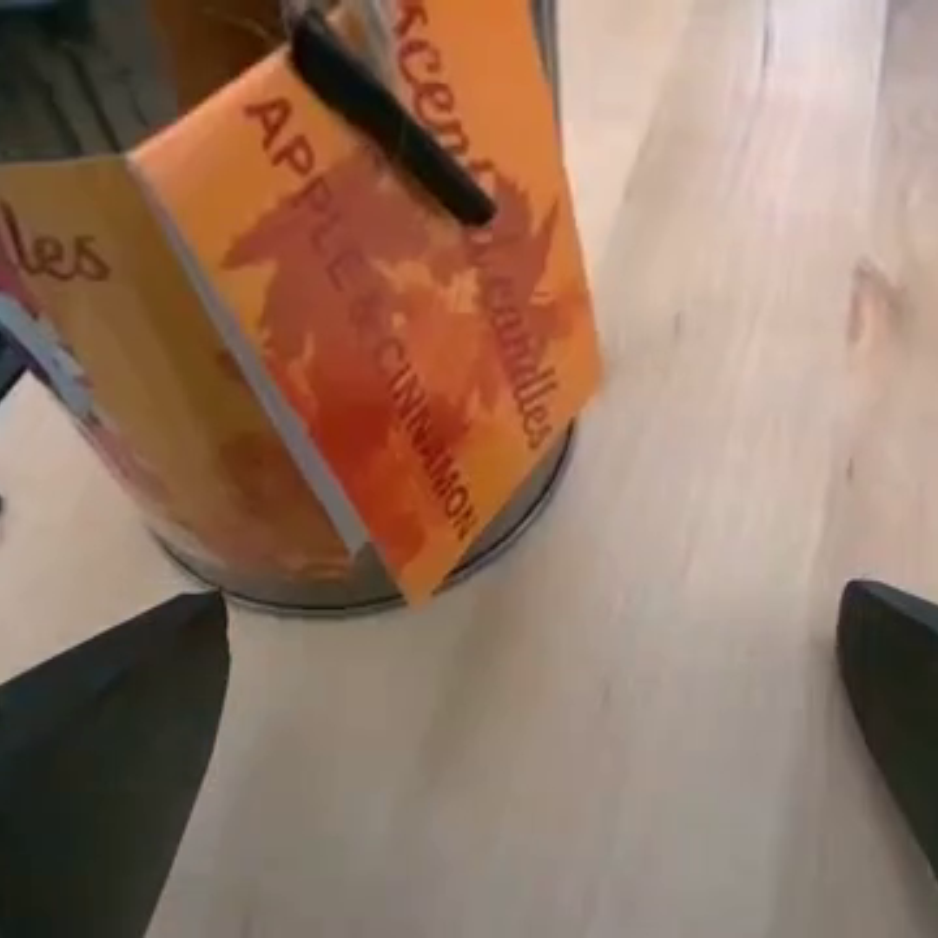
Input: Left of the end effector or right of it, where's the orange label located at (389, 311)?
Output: Left.
